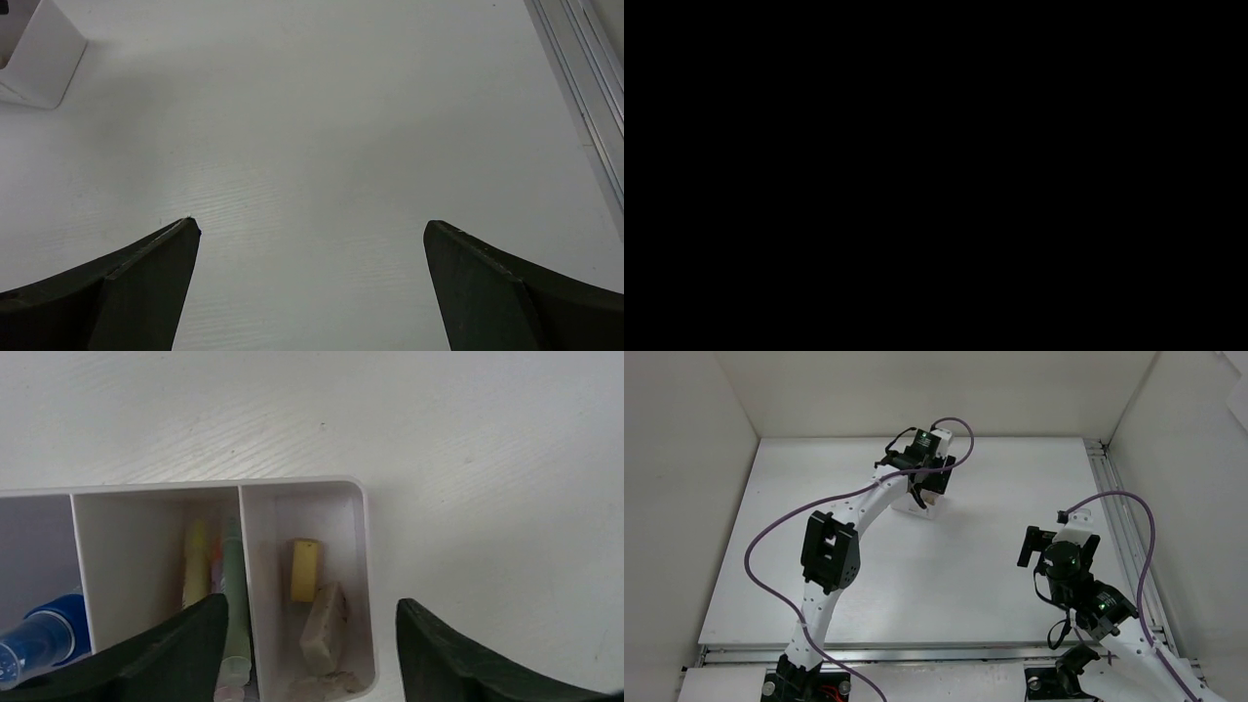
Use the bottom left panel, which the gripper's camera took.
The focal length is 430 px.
[request] Is the tool tip left of the blue label at (35, 635)? Return a boolean.
[reply] false
[request] Tell the distance of the fingers tips to the tan eraser block at (323, 627). No need to be exact.
[reply] Around 5 centimetres to the tan eraser block at (323, 627).
[request] In this picture, how far from the camera is the blue label at (35, 635)? No need to be exact.
[reply] Depth: 13 centimetres.
